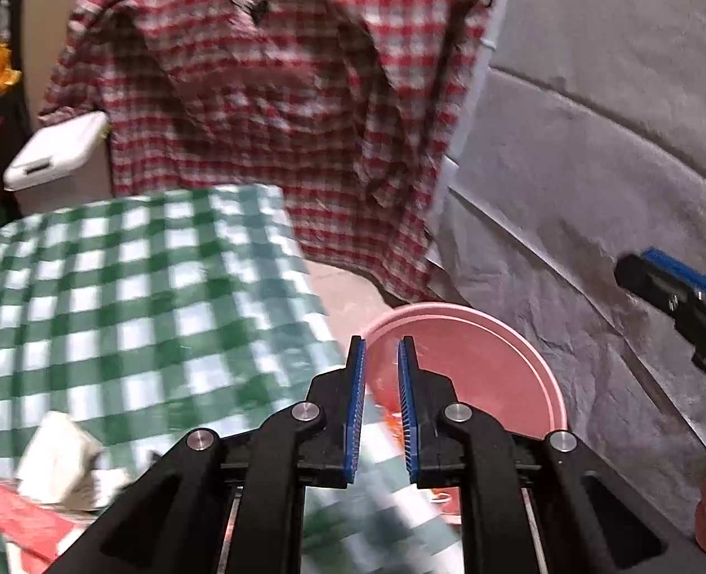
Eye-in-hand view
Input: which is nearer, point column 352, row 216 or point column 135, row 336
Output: point column 135, row 336
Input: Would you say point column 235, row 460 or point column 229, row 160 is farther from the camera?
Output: point column 229, row 160
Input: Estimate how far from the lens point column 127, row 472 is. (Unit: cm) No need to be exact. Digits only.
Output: 18
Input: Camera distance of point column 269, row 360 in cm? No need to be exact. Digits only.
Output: 27
